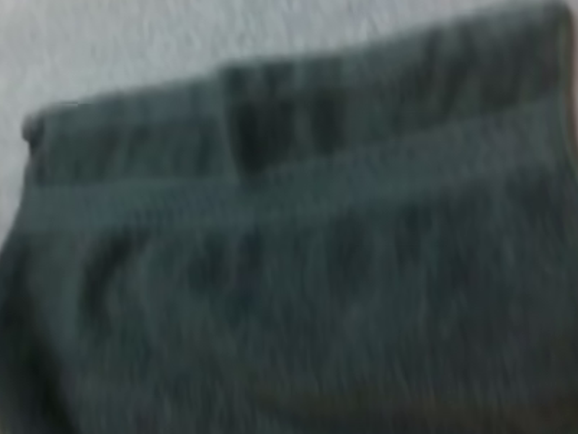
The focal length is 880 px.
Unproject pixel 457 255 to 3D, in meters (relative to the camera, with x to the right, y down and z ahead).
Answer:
(0.064, 0.015, 0.336)

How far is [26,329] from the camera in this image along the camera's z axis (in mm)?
451

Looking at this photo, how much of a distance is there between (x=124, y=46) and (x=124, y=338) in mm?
155

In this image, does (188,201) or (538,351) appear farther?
(188,201)

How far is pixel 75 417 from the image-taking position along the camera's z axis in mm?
415

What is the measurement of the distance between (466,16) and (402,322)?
12.7 cm

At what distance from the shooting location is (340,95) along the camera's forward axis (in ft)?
1.27

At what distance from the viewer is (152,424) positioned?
1.287 ft

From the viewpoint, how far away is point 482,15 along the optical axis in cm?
36.2

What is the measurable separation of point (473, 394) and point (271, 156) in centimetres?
14.2

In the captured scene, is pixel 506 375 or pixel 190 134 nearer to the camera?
pixel 506 375

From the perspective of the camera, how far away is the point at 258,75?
414 millimetres

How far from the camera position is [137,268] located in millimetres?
423

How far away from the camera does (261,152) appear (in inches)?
15.78

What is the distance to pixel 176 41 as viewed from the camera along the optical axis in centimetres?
44.8

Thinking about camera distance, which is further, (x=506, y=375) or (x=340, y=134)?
(x=340, y=134)

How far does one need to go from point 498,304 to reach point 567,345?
1.12 inches

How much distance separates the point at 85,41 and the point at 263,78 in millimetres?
124

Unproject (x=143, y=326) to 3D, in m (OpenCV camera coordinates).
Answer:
(-0.069, 0.052, 0.411)

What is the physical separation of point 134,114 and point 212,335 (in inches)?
5.09

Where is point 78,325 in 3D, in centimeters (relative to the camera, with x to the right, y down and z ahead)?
(-10.5, 5.4, 43.3)
